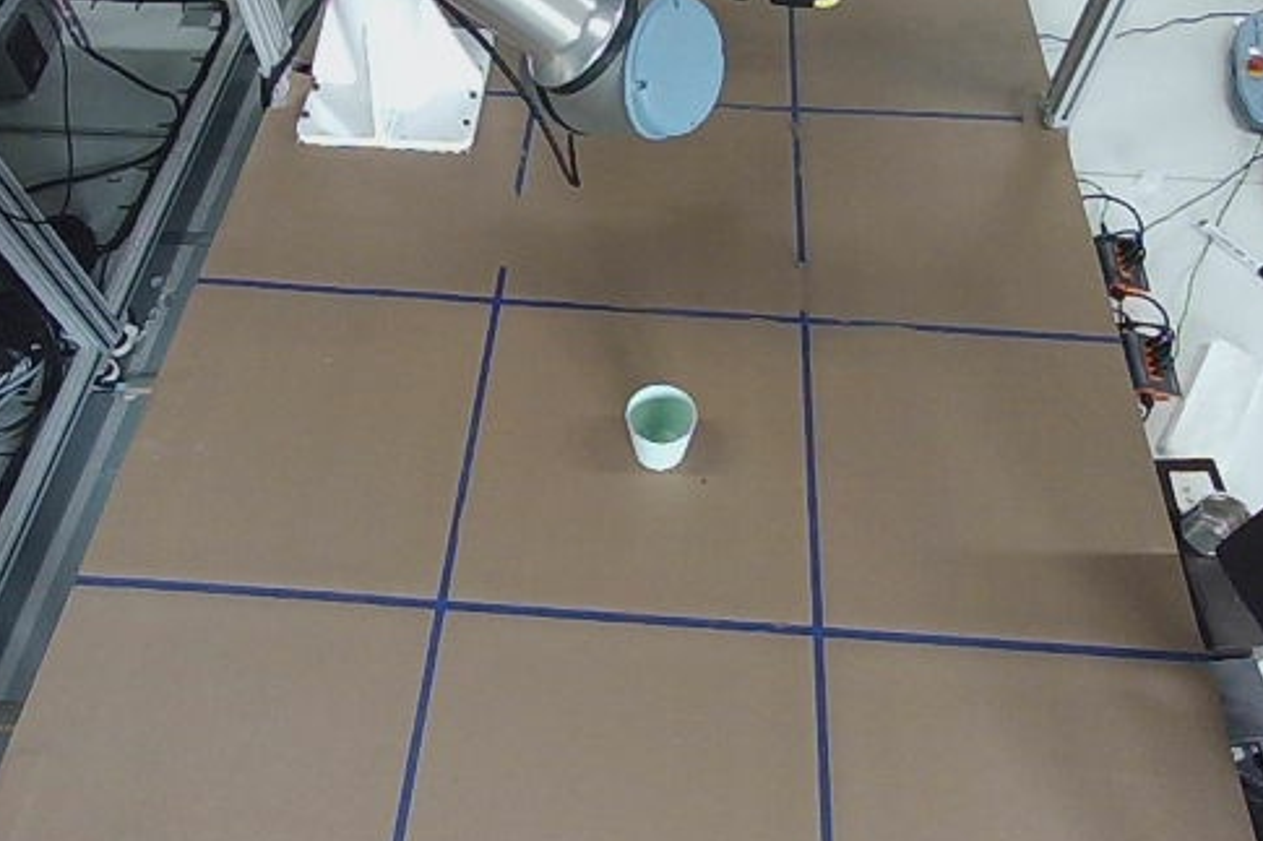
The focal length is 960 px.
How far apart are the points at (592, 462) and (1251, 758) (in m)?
0.77
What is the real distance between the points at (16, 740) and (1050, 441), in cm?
114.8
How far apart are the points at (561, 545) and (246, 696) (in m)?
0.35
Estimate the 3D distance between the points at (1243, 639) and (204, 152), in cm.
246.2
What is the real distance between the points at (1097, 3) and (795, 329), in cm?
59.9
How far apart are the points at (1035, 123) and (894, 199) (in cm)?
27.2
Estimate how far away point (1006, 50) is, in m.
1.55
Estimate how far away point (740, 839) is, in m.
0.89
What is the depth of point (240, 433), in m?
1.14
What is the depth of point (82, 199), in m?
2.32
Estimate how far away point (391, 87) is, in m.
1.39
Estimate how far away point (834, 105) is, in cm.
146.8
